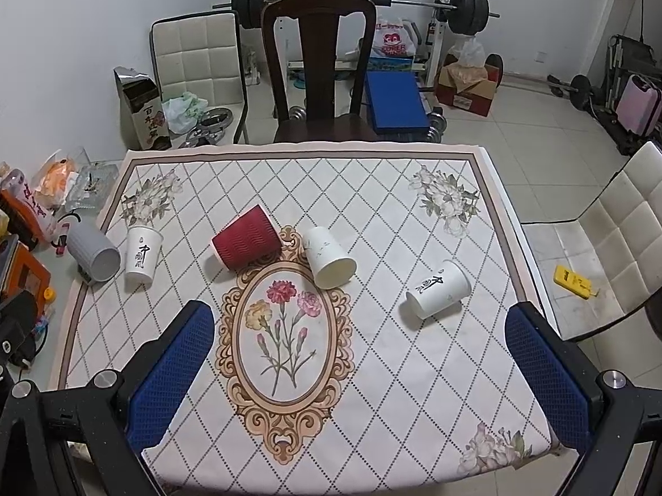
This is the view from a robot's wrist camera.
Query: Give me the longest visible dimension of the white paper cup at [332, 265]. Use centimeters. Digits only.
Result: 10.2
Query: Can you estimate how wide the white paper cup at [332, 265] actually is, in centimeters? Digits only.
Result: 6.1
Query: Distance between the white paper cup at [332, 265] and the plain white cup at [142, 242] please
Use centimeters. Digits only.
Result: 34.6
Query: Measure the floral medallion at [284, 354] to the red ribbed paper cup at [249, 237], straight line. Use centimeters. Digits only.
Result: 19.9
